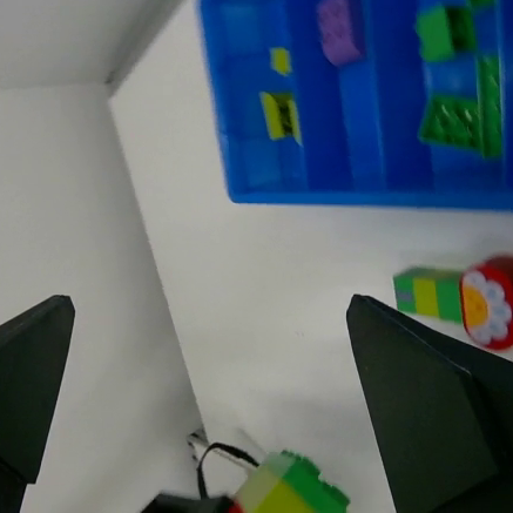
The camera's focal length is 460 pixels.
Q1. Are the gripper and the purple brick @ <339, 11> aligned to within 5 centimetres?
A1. No

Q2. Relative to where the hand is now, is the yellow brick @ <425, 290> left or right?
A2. Right

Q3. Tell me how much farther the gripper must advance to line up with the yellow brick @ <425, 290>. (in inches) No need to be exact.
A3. 5 inches

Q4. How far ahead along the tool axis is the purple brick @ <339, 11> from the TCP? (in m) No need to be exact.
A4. 0.29 metres

